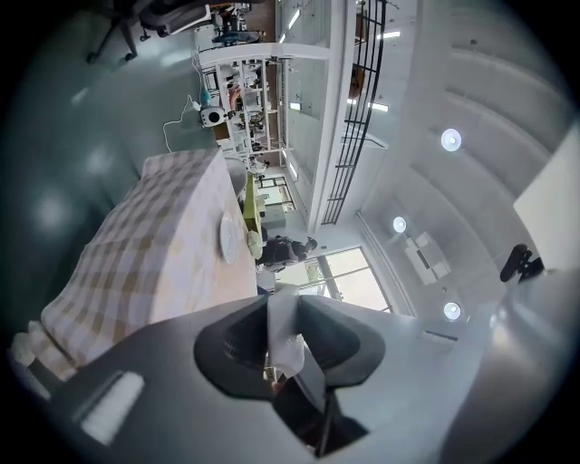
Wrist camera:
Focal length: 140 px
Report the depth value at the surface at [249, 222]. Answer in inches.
about 63.0 inches
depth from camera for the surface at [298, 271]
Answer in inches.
about 176.5 inches
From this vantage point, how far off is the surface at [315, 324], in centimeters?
about 7.6 centimeters
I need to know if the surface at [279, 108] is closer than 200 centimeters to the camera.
nope
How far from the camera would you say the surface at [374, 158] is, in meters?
about 3.511 meters
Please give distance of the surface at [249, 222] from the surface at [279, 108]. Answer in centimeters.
about 311.4 centimeters
